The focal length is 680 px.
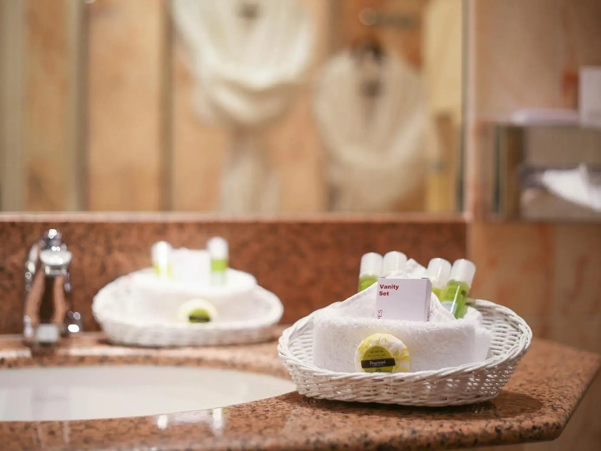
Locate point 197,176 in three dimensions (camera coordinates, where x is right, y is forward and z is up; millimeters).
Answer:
(-192, 1264, 91)

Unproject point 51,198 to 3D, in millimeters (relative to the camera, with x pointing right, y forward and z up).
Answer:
(-448, 1217, 49)

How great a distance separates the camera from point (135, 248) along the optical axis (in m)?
1.24

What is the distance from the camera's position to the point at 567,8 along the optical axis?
141 cm

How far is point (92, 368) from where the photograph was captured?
3.49 feet

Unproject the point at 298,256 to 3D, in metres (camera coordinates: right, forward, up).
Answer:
(0.00, 1.31, -0.06)

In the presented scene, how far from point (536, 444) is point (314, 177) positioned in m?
0.68

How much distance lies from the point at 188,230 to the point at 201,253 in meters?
0.08

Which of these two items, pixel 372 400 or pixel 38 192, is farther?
pixel 38 192

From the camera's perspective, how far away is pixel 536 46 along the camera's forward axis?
1.39 metres

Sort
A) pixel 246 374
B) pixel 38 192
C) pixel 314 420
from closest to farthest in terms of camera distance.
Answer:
pixel 314 420, pixel 246 374, pixel 38 192

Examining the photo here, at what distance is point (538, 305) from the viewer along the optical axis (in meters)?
1.39

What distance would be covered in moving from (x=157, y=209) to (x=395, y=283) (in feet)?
2.07

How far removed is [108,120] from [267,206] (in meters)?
0.33

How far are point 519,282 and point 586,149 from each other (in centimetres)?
30

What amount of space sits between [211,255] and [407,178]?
1.45 ft

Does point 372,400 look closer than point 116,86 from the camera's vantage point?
Yes

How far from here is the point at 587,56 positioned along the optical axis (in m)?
1.42

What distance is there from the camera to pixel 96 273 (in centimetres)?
123

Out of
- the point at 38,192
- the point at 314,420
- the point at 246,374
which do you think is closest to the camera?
the point at 314,420

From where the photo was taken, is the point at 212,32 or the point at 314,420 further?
the point at 212,32

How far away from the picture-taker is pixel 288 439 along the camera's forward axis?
614mm

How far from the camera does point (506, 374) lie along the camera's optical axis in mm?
724
